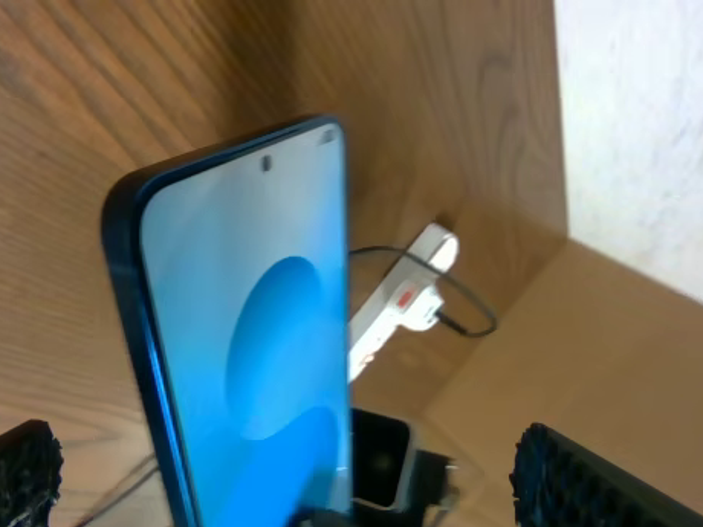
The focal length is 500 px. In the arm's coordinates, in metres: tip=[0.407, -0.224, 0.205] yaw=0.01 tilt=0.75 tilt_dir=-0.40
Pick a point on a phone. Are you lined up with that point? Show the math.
Phone: at (225, 219)
Spot straight below the gripper: (241, 400)
Error right in the picture ≈ 0.007 m, after correcting for the viewing angle (in raw pixels, the point is left of the landing spot)
Error up in the picture ≈ 0.036 m
Picture right, in the arm's axes = (cos(yaw), sin(yaw)) = (cos(0.01), sin(0.01)) = (1.000, 0.010)
Picture up, in the arm's axes = (-sin(yaw), cos(yaw)) = (-0.010, 1.000)
Move = error right * picture right + error up * picture up = 0.007 * (1.000, 0.010) + 0.036 * (-0.010, 1.000) = (0.007, 0.036) m
New position = tip + move = (0.407, -0.224) + (0.007, 0.036) = (0.414, -0.188) m
Length of the move = sqrt(0.007^2 + 0.036^2) = 0.037 m
Lined up (within 0.02 m)? 0.037 >= 0.02, so no
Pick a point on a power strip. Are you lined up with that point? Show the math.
Power strip: at (402, 304)
Spot straight below the gripper: (241, 400)
Error right in the picture ≈ 0.285 m
Error up in the picture ≈ -0.268 m, after correcting for the viewing angle (in raw pixels, the point is above the landing spot)
Picture right, in the arm's axes = (cos(yaw), sin(yaw)) = (cos(0.01), sin(0.01)) = (1.000, 0.010)
Picture up, in the arm's axes = (-sin(yaw), cos(yaw)) = (-0.010, 1.000)
Move = error right * picture right + error up * picture up = 0.285 * (1.000, 0.010) + (-0.268) * (-0.010, 1.000) = (0.288, -0.265) m
New position = tip + move = (0.407, -0.224) + (0.288, -0.265) = (0.695, -0.489) m
Length of the move = sqrt(0.288^2 + (-0.265)^2) = 0.391 m
Lined up (within 0.02 m)? 0.391 >= 0.02, so no
